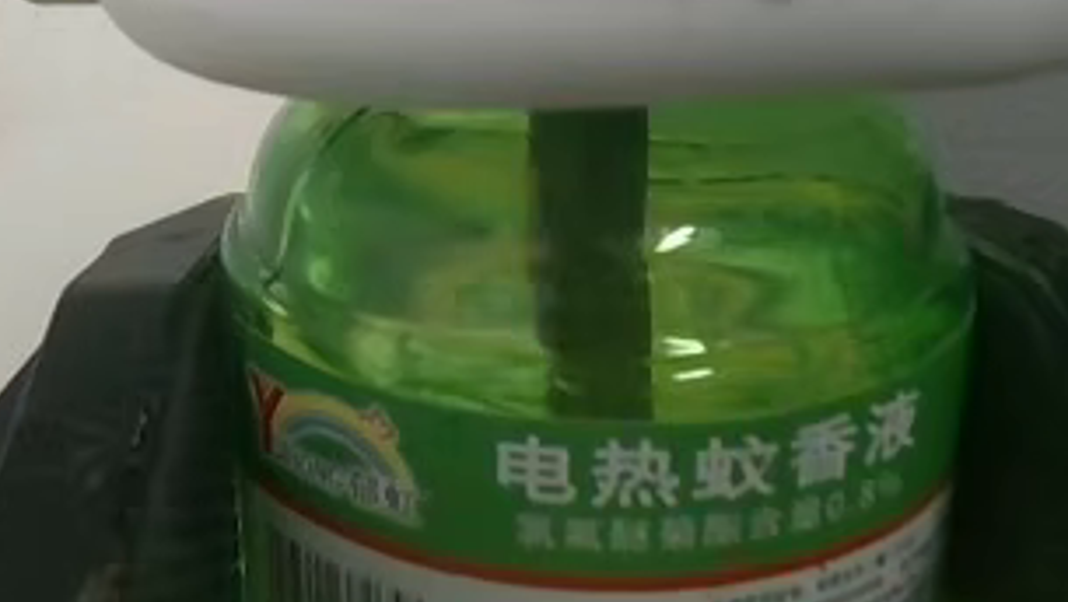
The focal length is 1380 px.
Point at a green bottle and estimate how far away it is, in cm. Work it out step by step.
Position in the image: (569, 551)
Endpoints: (245, 458), (953, 448)
Span in the image = √((953 - 245)² + (458 - 448)²) = 708 px
Actual span ≈ 3.7 cm
Distance from the camera = focal length × actual span / span in the image = 1380 × 3.7 / 708 = 7.2 cm
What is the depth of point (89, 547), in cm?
6.0
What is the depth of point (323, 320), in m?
0.07
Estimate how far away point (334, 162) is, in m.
0.07
